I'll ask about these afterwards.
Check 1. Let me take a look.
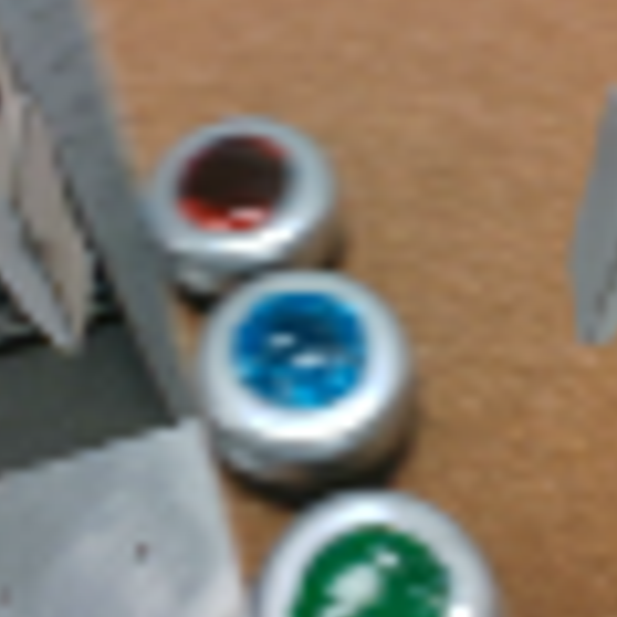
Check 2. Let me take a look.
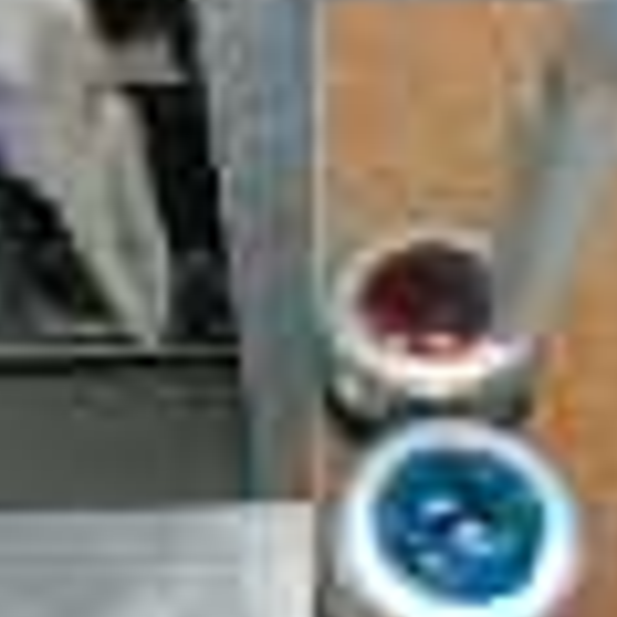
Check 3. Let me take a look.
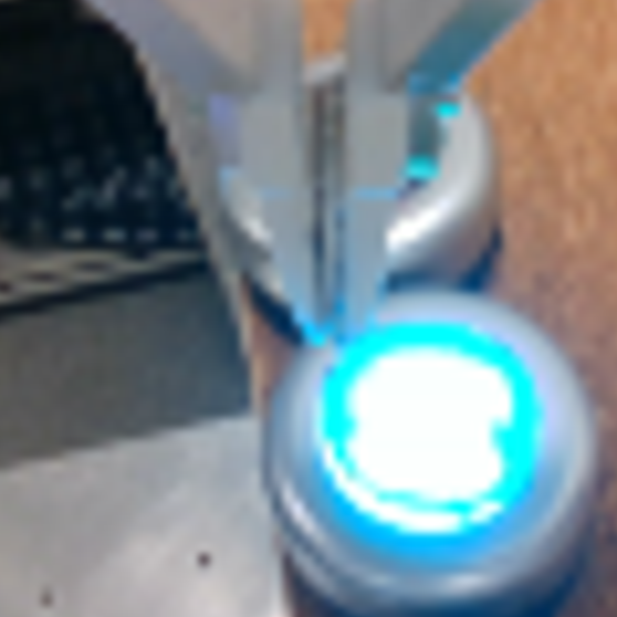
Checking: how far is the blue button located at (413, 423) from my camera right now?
Around 8.3 inches.
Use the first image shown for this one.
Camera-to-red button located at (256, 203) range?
About 14.6 inches.
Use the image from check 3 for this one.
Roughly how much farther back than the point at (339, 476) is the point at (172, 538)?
Approximately 19.9 inches.
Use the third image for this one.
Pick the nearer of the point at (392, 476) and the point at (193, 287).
The point at (392, 476) is the nearer one.
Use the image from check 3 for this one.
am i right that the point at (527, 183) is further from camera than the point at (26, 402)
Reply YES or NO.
NO
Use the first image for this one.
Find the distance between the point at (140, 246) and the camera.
Around 57.0 inches.
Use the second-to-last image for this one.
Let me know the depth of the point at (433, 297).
It's about 12.6 inches away.
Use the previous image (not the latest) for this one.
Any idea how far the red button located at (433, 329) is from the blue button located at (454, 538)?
Approximately 2.7 inches.
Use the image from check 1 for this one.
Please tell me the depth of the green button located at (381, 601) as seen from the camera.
Maybe 11.5 inches.
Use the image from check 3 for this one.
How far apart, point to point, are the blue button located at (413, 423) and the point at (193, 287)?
64.3 inches
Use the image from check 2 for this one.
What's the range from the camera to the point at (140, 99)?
Around 62.5 inches.
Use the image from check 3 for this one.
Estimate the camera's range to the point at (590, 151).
Around 11.4 inches.
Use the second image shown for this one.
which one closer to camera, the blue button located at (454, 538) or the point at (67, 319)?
The blue button located at (454, 538) is the nearer one.
